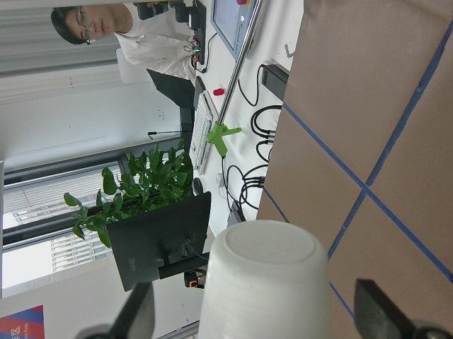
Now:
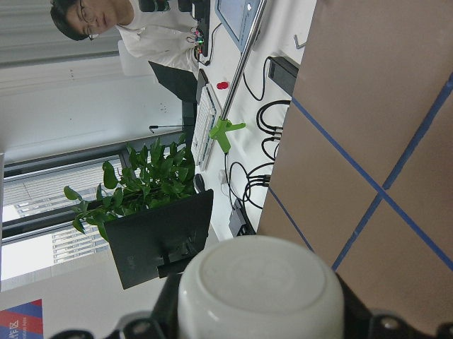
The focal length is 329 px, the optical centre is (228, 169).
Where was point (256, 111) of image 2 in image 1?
[251, 116]
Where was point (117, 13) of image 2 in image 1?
[115, 21]
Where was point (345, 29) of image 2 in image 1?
[328, 40]
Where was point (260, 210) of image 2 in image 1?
[256, 211]
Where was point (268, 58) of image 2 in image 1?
[261, 66]
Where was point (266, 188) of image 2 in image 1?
[261, 189]
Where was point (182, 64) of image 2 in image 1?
[179, 71]
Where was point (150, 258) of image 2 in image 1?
[151, 259]
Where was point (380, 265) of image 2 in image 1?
[366, 257]
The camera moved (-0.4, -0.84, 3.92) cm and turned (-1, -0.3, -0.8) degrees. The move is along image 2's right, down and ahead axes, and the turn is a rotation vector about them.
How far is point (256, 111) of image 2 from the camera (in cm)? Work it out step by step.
Match in image 1: (251, 116)
Lens distortion: small
Without the rotation = (251, 116) rotated by (1, 0.3, 0.8) degrees = (254, 110)
Disparity in x = 254 - 256 = -2 px, too small to triangulate
Estimated depth: about 90.3 cm
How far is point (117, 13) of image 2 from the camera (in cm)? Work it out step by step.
Match in image 1: (115, 21)
Lens distortion: small
Without the rotation = (115, 21) rotated by (1, 0.3, 0.8) degrees = (118, 13)
Disparity in x = 118 - 117 = 1 px, too small to triangulate
Estimated depth: about 126.5 cm
